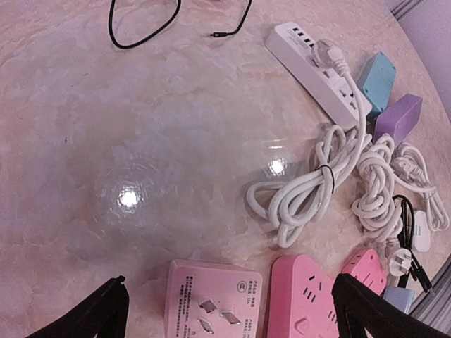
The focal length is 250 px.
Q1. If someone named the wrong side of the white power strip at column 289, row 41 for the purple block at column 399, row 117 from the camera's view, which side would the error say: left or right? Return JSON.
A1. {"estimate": "left"}

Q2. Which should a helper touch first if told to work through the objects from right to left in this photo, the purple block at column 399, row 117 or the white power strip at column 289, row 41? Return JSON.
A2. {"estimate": "the purple block"}

